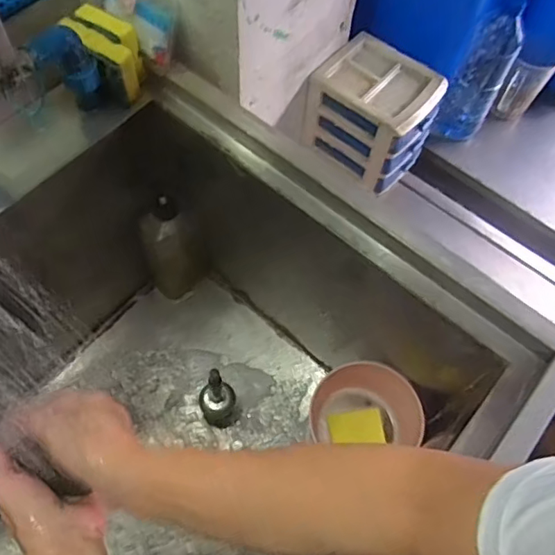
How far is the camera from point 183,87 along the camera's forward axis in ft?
2.141

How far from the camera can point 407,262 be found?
576 mm

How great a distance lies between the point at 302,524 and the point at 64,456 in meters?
0.177

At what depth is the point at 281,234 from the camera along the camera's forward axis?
0.935 m

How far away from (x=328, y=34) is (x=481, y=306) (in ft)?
1.476

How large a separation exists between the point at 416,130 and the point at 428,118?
30 millimetres

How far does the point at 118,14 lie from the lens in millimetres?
642

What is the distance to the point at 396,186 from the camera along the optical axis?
2.998 feet

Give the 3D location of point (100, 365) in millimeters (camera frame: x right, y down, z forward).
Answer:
(-303, 151, 928)

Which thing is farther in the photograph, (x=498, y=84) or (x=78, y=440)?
(x=498, y=84)

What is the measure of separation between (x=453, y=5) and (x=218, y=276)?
1.878ft

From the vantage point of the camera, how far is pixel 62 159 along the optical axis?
2.173ft

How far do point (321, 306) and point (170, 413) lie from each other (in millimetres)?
315

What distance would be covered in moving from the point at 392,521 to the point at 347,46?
0.708 metres

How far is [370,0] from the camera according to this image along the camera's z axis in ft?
2.790

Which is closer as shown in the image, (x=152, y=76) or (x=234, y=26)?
(x=234, y=26)

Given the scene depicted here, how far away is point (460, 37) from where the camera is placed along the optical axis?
81.4 cm

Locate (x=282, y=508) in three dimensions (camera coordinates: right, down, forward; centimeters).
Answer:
(0.3, 15.6, 36.5)

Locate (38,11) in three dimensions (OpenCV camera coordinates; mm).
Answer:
(-276, -308, 629)

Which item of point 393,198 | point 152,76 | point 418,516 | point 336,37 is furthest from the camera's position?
point 393,198

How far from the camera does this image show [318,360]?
0.940m

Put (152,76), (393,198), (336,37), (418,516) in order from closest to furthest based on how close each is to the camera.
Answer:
(418,516), (152,76), (336,37), (393,198)
